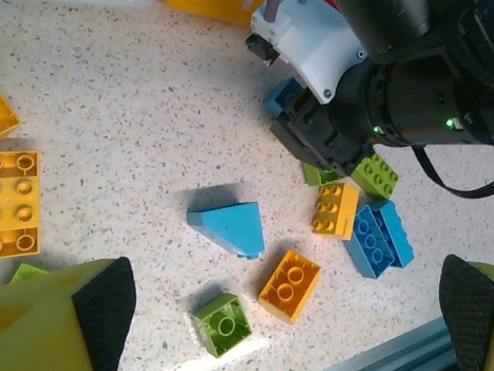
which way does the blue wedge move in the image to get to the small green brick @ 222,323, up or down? Down
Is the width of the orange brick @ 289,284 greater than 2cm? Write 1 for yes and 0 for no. 1
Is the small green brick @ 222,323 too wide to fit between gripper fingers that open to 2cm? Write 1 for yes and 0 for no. 1
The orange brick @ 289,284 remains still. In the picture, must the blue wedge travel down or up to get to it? Down
